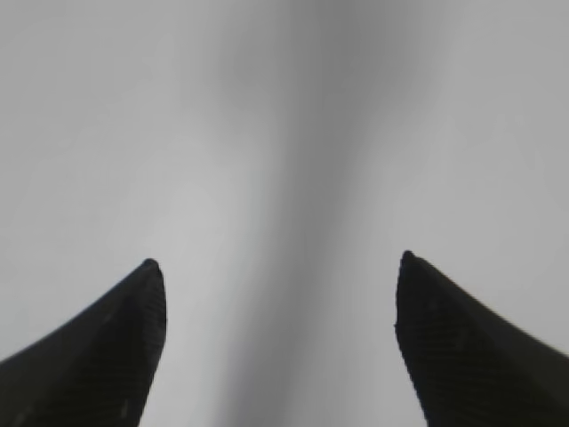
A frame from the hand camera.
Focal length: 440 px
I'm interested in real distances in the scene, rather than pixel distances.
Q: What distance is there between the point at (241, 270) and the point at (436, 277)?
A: 7.9 inches
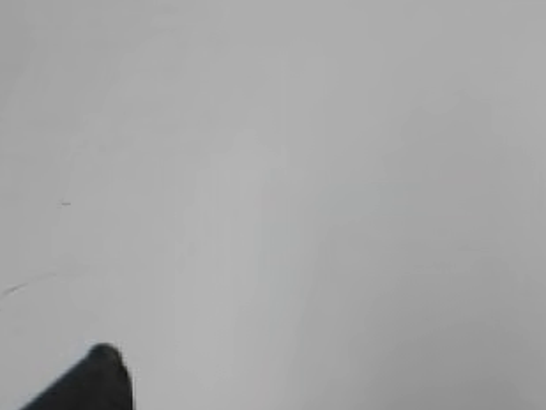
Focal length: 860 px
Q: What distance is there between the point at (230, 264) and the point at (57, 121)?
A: 4.6 inches
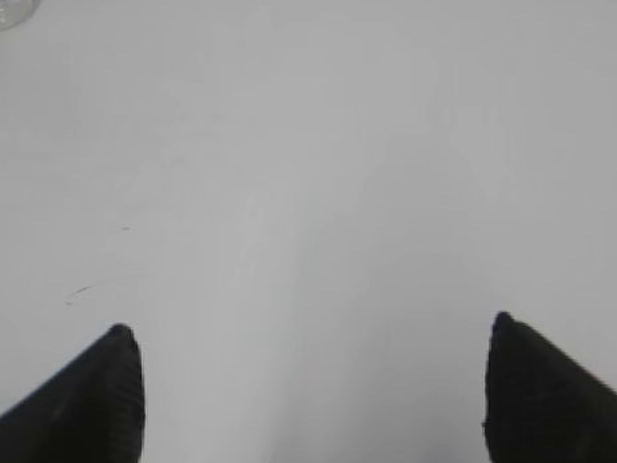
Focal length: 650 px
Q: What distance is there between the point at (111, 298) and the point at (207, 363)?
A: 2.8 inches
